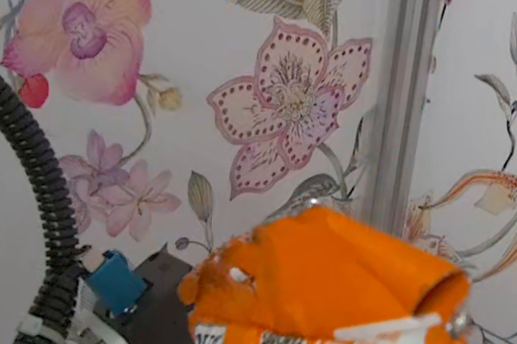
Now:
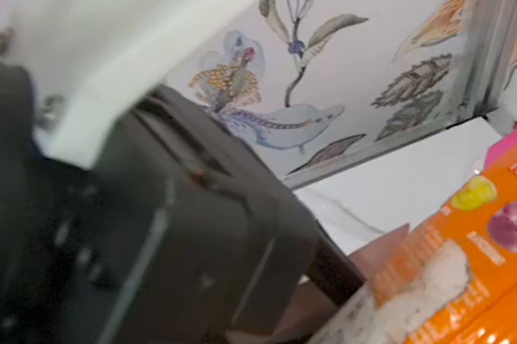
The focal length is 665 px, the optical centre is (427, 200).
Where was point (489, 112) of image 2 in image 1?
out of view
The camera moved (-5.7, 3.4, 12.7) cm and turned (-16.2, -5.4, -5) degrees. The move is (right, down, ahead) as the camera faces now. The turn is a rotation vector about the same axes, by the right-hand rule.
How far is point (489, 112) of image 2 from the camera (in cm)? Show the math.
Match in image 1: out of view, so can't triangulate
Depth by eye ≈ 68.4 cm
